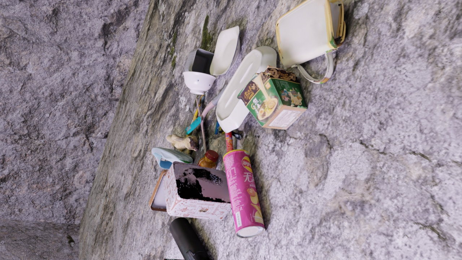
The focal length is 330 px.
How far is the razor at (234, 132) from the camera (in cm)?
99.3
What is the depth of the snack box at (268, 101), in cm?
75.4
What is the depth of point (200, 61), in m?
1.192
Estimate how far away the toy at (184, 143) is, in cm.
122.7
